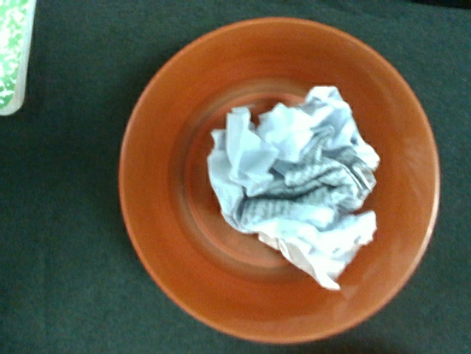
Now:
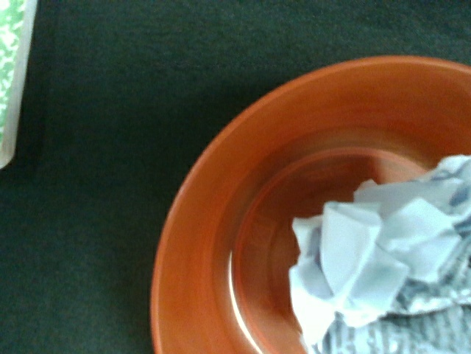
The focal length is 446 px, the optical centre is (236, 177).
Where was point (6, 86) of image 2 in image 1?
[17, 51]
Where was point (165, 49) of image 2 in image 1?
[131, 23]
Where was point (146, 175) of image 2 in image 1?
[120, 115]
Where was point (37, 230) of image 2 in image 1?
[41, 157]
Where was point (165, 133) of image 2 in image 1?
[133, 84]
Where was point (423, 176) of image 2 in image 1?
[302, 102]
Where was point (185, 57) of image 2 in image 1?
[147, 29]
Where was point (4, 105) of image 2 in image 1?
[15, 64]
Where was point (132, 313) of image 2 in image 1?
[112, 215]
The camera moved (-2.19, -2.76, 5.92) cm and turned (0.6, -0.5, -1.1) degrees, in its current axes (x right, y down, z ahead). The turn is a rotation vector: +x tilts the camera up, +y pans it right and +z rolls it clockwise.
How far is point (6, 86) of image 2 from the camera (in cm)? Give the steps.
Same point in image 1: (17, 51)
Lens distortion: small
With the camera's turn undone = (17, 51) rotated by (-0.6, 0.5, 1.1) degrees = (25, 52)
Disparity in y = 52 - 86 = -34 px
Pixels from centre = 52 - 177 = -125 px
Depth = (focal length * move down - pixels from centre * move ahead) / disparity = (446 * (-2.76) - (-125) * 5.92) / (-34) = (-1230.96 - (-740)) / (-34) = -490.96 / (-34) = 14.4 cm
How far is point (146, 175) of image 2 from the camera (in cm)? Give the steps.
Same point in image 1: (120, 115)
Lens distortion: small
With the camera's turn undone = (120, 115) rotated by (-0.6, 0.5, 1.1) degrees = (125, 118)
Disparity in y = 118 - 175 = -57 px
Pixels from centre = 118 - 177 = -59 px
Depth = (focal length * move down - pixels from centre * move ahead) / disparity = (446 * (-2.76) - (-59) * 5.92) / (-57) = (-1230.96 - (-349.28)) / (-57) = -881.68 / (-57) = 15.5 cm
